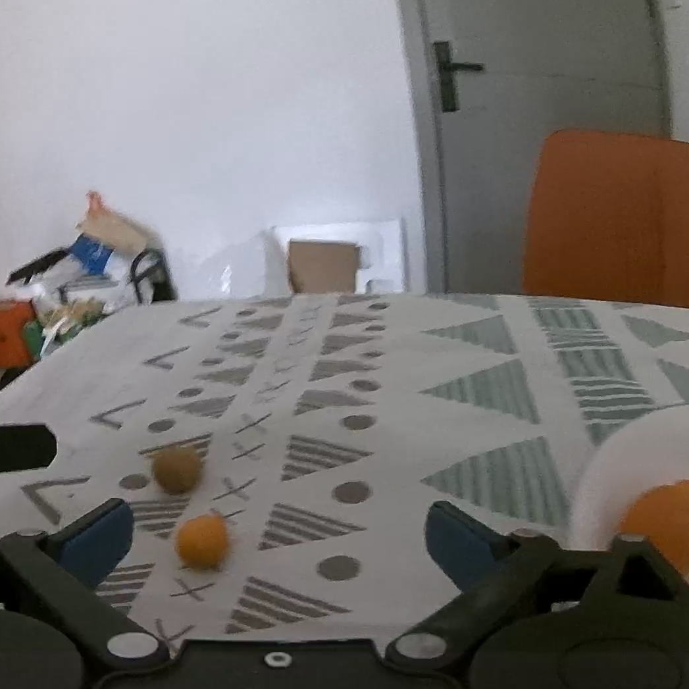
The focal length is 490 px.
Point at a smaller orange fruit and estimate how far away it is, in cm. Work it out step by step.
Position in the image: (203, 535)
Endpoints: (176, 546), (228, 538)
Span in the image = √((228 - 176)² + (546 - 538)²) = 53 px
Real span ≈ 2.4 cm
Distance from the camera = focal length · real span / span in the image = 490 · 2.4 / 53 = 22.2 cm
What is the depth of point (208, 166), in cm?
163.2
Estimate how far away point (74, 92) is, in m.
1.596
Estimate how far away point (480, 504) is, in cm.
21.7
